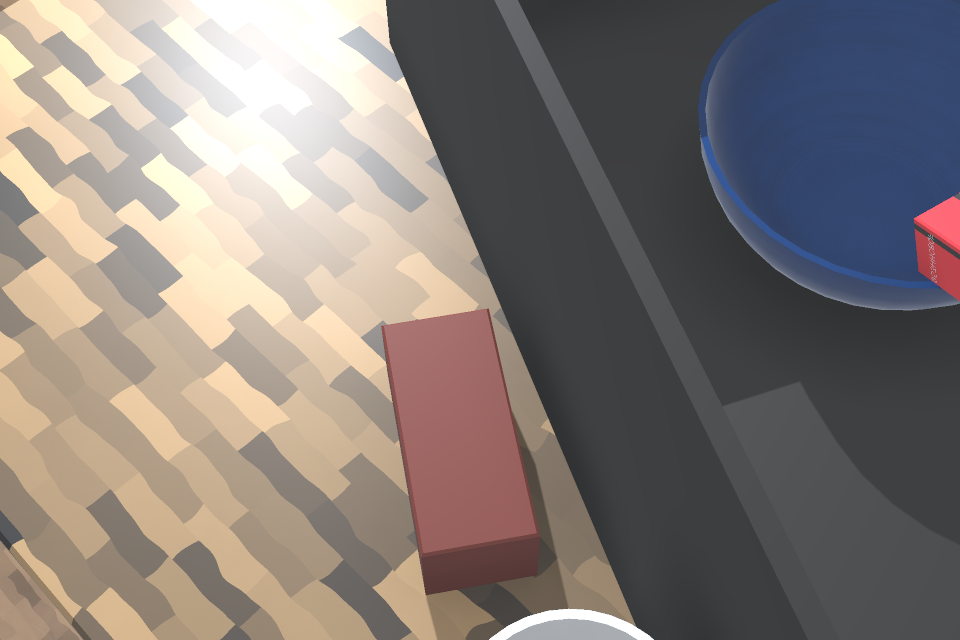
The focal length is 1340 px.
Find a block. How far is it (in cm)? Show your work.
Position in the image: (460, 452)
Edges: (439, 316), (485, 583)
Size in the image = √((485 − 439)² + (583 − 316)²) = 271 px
True size ≈ 10.4 cm
Depth = focal length × true size ÷ size in the image = 1340 × 10.4 ÷ 271 = 51.4 cm
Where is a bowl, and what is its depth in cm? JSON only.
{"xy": [838, 140], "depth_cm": 60.6}
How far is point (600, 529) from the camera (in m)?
0.506
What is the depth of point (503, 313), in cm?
56.9
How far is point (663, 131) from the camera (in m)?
0.617
